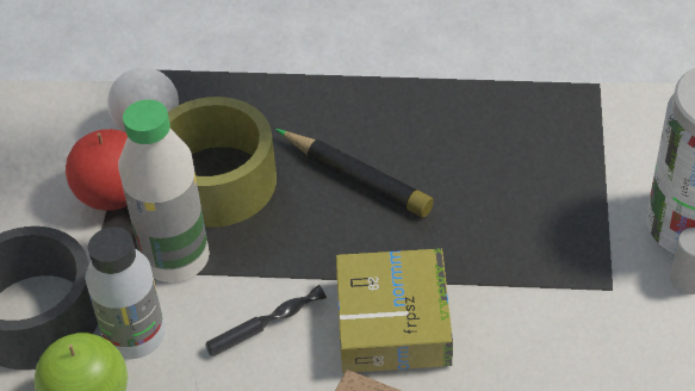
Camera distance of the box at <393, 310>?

~37.3 inches

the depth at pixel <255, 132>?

~41.8 inches

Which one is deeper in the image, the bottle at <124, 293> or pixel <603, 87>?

pixel <603, 87>

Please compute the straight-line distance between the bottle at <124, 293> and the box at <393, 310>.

~7.3 inches

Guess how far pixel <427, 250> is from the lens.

~38.6 inches

